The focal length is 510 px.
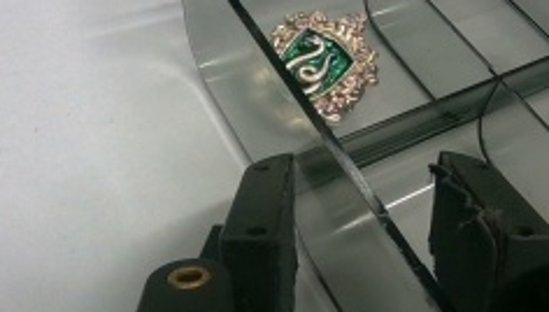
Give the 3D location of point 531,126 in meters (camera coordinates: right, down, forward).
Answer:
(0.064, -0.007, 0.120)

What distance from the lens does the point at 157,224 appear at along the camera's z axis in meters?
0.124

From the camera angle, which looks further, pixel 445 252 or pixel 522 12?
pixel 522 12

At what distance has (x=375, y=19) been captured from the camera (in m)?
0.166

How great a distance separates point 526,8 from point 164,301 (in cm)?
17.5

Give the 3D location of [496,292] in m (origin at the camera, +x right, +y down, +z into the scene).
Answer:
(0.029, 0.018, 0.064)

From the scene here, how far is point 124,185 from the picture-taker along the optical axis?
0.130m

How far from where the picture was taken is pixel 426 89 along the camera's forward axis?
155 millimetres

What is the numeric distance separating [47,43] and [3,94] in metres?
0.022

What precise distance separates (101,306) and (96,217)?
0.022 meters

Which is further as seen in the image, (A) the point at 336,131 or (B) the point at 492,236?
(A) the point at 336,131

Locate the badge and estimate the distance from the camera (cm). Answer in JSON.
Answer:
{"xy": [326, 61], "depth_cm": 14.0}

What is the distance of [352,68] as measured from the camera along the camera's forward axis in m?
0.139

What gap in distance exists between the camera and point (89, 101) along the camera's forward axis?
14.4 centimetres

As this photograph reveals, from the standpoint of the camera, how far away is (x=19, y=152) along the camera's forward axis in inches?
5.25

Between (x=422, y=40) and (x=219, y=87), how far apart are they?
62 mm

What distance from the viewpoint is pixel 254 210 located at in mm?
74
